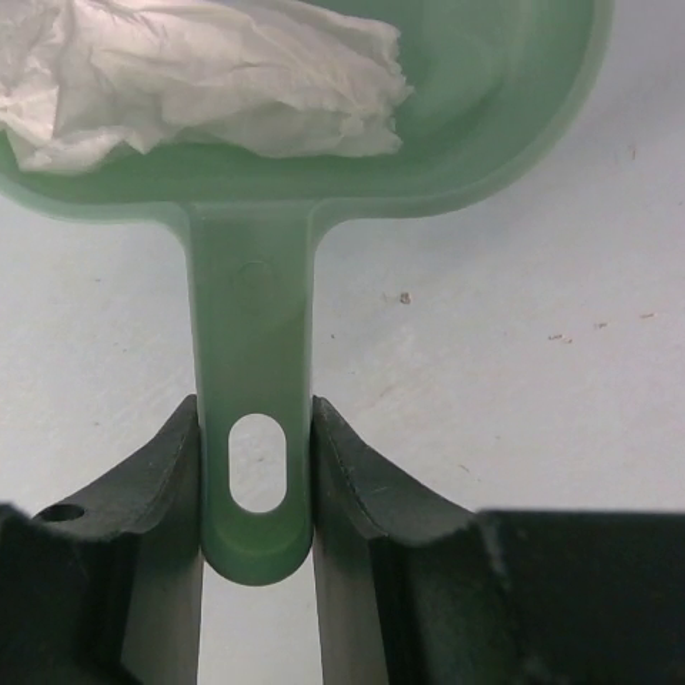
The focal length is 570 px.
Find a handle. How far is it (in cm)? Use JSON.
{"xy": [250, 256], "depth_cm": 12.1}
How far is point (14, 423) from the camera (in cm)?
24.3
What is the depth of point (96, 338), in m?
0.229
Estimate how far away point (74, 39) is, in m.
0.122
